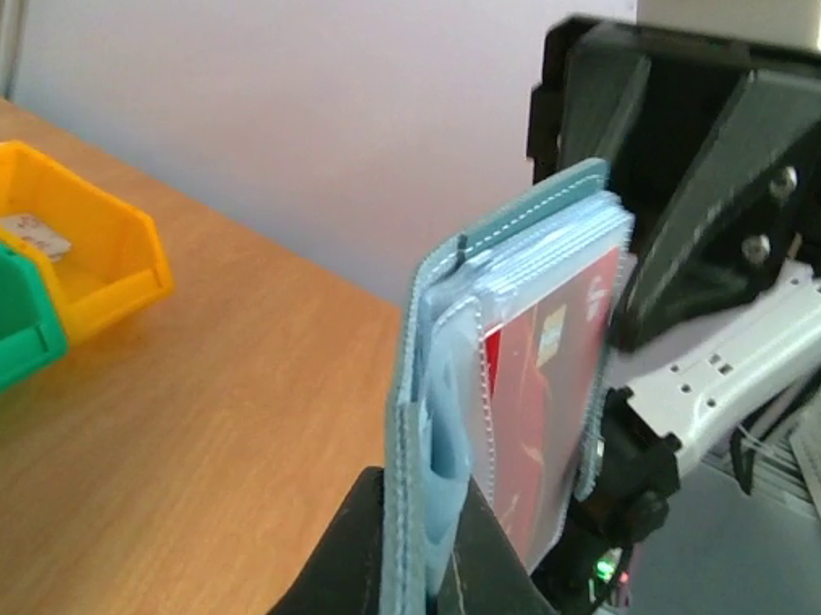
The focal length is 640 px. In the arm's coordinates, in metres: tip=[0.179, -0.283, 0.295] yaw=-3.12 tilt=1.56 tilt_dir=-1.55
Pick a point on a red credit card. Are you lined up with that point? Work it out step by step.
Red credit card: pixel (543, 355)
Going straight down, the gripper lands at: (415, 503)
Error right in the image ~ 0.016 m
Error up in the image ~ 0.024 m
Image right, in the arm's axes = (cos(yaw), sin(yaw)) = (cos(-3.12), sin(-3.12)) = (-1.000, -0.022)
Image up, in the arm's axes = (-sin(yaw), cos(yaw)) = (0.022, -1.000)
Move = error right * image right + error up * image up = 0.016 * (-1.000, -0.022) + 0.024 * (0.022, -1.000) = (-0.015, -0.024) m
New position = tip + move = (0.179, -0.283) + (-0.015, -0.024) = (0.164, -0.307) m
Length of the move = sqrt((-0.015)**2 + (-0.024)**2) = 0.028 m
Lined up (within 0.02 m)? 0.028 >= 0.02, so no
